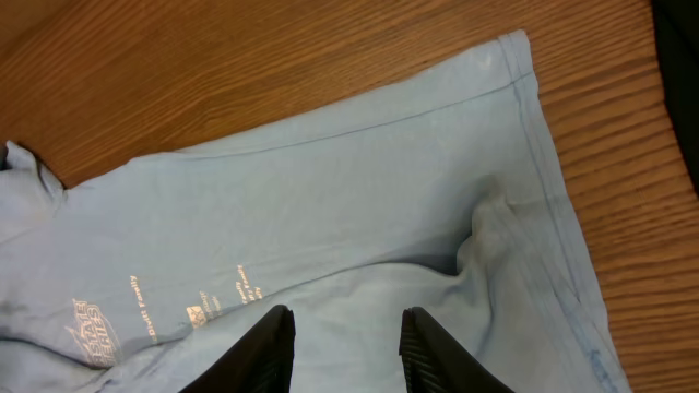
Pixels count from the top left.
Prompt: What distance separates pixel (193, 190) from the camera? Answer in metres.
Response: About 0.327 m

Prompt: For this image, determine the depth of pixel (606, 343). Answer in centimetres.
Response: About 24.0 cm

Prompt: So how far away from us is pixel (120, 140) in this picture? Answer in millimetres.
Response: About 348 mm

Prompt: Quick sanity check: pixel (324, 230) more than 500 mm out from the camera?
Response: No

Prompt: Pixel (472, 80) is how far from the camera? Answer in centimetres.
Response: About 25.4 cm

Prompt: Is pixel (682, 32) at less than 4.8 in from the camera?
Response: No

